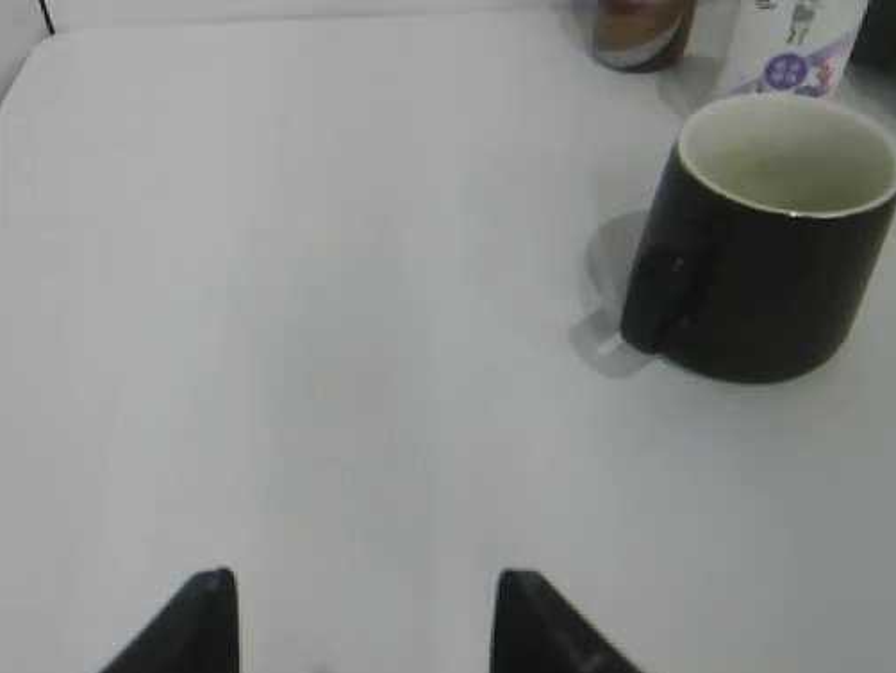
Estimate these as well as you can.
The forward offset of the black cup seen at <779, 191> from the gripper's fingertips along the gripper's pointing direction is 11.0in.
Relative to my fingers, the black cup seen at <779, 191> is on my right.
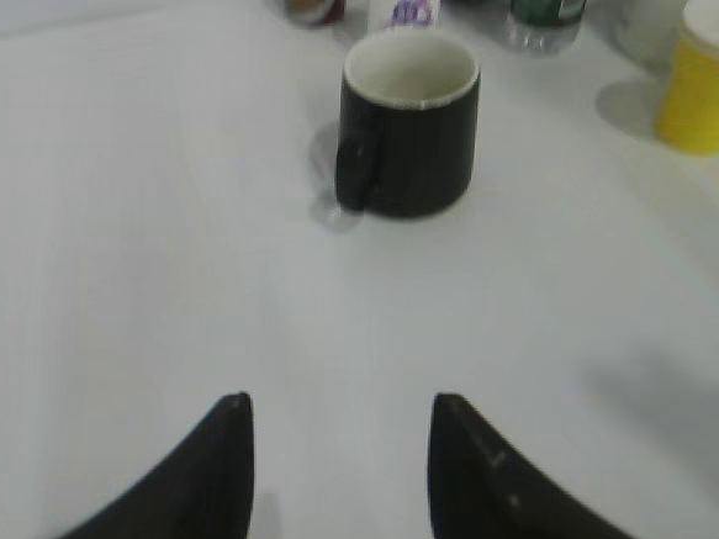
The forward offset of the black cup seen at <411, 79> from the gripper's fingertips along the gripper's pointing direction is 12.4in.
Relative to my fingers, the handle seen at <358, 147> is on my right.
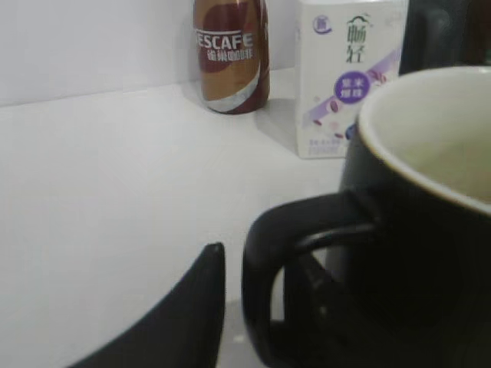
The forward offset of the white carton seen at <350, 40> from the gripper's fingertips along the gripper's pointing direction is 4.4in.
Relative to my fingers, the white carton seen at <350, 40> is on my right.
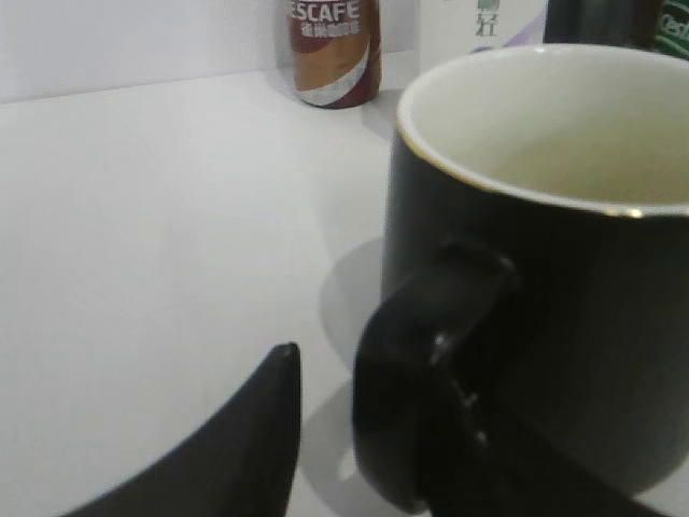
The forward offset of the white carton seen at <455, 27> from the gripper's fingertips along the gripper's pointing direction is 5.9in.
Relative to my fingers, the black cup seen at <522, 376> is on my right.
